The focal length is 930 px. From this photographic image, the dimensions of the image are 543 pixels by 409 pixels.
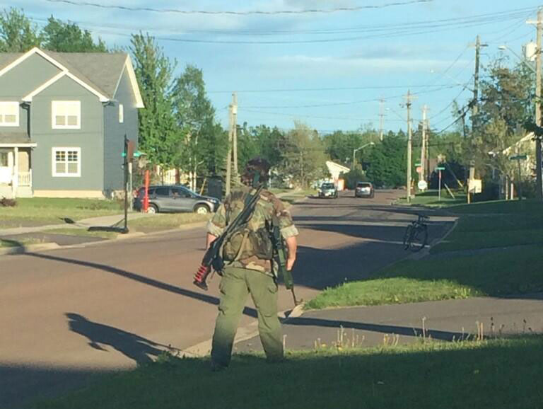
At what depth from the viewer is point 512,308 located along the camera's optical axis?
12414 mm

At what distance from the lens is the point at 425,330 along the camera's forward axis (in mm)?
10898

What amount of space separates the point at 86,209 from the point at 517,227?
895 inches

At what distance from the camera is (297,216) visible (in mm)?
47406

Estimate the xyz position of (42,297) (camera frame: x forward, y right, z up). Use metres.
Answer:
(14.84, -3.64, -1.48)

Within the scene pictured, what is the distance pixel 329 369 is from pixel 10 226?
90.3ft

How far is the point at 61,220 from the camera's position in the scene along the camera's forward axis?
1473 inches

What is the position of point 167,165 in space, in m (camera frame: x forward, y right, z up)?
(69.94, -7.75, 2.94)

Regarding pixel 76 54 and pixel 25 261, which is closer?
pixel 25 261

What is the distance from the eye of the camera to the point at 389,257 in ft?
76.8

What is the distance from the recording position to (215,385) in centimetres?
747

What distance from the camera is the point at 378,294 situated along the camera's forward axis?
14.2 m

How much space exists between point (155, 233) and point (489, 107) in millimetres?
50139

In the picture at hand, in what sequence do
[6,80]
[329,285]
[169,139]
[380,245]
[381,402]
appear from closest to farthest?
[381,402] < [329,285] < [380,245] < [6,80] < [169,139]

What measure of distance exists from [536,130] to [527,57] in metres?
37.4

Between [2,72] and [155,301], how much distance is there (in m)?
45.8

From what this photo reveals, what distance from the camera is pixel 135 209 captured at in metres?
48.2

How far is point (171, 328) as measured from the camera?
12164mm

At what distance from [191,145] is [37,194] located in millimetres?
21359

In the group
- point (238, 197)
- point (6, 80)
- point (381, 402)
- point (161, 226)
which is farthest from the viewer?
point (6, 80)

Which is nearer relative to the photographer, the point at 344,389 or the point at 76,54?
the point at 344,389

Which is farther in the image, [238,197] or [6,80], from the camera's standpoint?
[6,80]

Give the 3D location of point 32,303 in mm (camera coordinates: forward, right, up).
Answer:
(14102, -3611, -1499)
